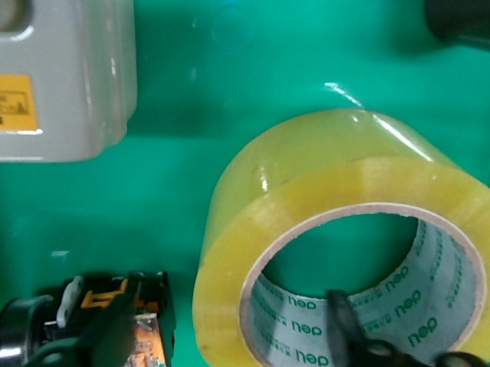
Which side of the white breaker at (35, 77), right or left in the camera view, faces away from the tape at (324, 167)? left
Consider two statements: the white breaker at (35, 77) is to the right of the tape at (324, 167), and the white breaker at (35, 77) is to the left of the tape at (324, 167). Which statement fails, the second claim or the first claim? the first claim
